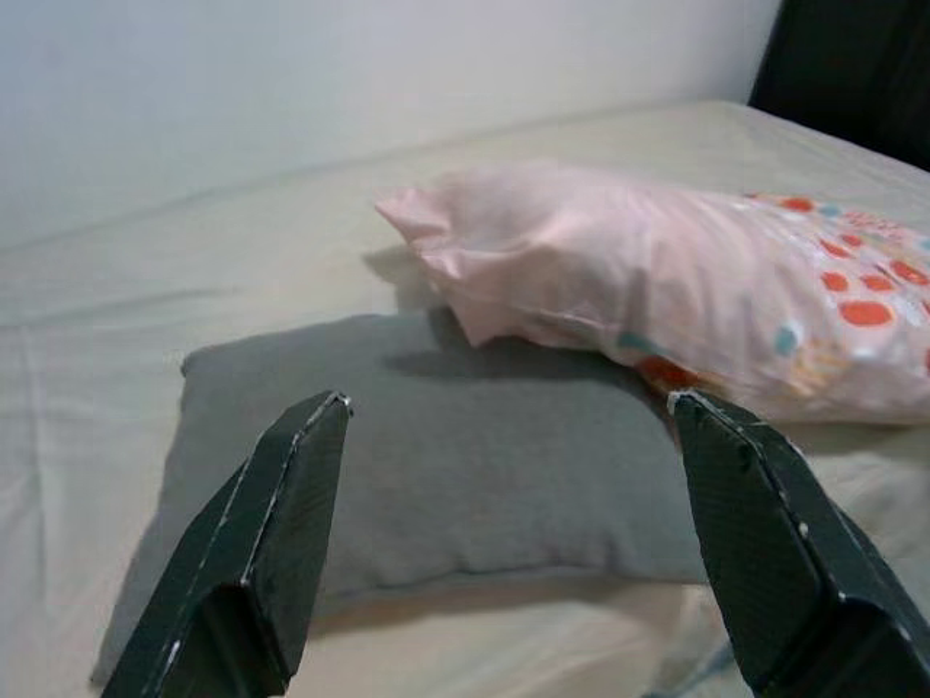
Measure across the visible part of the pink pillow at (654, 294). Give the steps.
Actual size ≈ 14.0 cm
Endpoints: (644, 373), (670, 187)
Size in pixels = √((670 − 644)² + (373 − 187)²) = 188 px
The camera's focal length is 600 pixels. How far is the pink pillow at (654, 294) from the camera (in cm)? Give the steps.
Depth = focal length × actual size / size in pixels = 600 × 14.0 / 188 = 44.7 cm
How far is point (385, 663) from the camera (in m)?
0.399
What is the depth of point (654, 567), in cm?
38.0
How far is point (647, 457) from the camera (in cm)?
41.1
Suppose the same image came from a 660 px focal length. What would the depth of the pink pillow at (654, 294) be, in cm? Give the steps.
Depth = focal length × actual size / size in pixels = 660 × 14.0 / 188 = 49.1 cm
